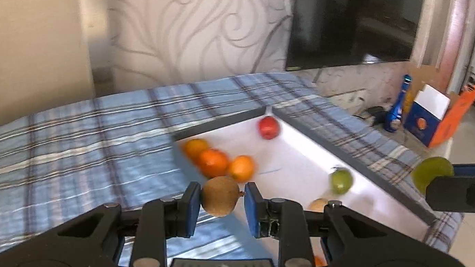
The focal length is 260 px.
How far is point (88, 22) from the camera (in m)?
0.42
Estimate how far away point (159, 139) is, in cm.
37.9
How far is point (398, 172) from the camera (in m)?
0.32
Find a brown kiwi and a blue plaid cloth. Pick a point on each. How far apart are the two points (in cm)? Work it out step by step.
Brown kiwi: pixel (220, 192), depth ≈ 13.8 cm
Blue plaid cloth: pixel (37, 171), depth ≈ 29.6 cm
Gap across the image ≈ 26.7 cm
Depth gap = 29.6 - 13.8 = 15.8 cm
Straight-line distance = √(gap across the image² + depth gap²) = √(26.7² + 15.8²) = 31.0 cm
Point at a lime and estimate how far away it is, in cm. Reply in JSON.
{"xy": [340, 178], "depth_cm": 28.5}
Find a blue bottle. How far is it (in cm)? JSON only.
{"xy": [394, 116], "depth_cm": 109.6}
